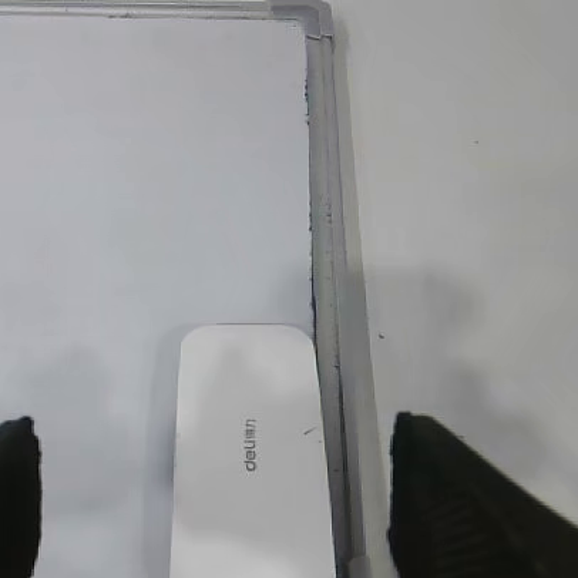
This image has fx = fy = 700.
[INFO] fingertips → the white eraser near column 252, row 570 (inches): 5.9
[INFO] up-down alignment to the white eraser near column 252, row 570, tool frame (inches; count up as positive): -4.6
